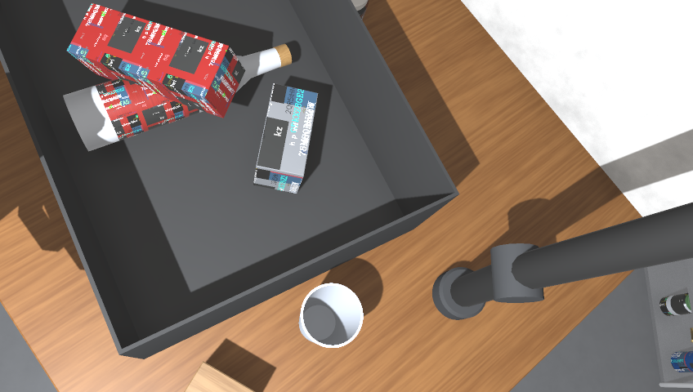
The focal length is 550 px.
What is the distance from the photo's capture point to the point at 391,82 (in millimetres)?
674

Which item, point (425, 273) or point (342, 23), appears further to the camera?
point (425, 273)

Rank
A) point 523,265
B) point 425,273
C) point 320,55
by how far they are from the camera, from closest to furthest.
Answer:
point 523,265
point 425,273
point 320,55

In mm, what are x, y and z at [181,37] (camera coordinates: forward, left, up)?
(653, 197, 190)

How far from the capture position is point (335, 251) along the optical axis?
23.21 inches

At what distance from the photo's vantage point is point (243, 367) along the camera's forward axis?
695mm

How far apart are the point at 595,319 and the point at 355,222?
1381mm

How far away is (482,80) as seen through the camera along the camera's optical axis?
0.91 meters

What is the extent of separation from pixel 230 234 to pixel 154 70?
0.23 metres

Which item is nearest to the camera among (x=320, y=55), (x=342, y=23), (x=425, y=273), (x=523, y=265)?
(x=523, y=265)

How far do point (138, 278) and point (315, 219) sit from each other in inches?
9.61

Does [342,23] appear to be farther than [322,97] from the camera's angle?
No

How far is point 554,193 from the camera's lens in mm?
868

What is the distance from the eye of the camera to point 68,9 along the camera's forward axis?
2.591 ft

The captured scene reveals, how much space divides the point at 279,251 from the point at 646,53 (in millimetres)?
560

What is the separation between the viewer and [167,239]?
72.0cm

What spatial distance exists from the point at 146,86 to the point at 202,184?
0.15 m

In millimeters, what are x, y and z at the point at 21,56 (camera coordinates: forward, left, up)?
(741, 441, 189)

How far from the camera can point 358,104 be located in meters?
0.79

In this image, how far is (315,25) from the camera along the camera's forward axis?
819mm

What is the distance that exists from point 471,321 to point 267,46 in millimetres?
509

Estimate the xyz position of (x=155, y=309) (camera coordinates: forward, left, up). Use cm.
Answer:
(69.1, 24.1, -14.3)
